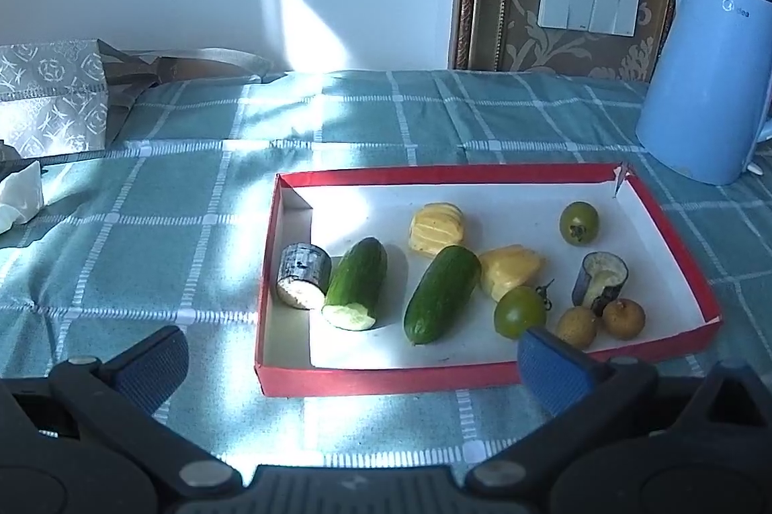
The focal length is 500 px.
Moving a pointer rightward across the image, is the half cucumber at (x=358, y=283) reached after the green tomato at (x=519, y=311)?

No.

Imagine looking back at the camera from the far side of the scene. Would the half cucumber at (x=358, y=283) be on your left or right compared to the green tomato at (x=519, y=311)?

Right.

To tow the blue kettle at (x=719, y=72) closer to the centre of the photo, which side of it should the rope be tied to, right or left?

Left.

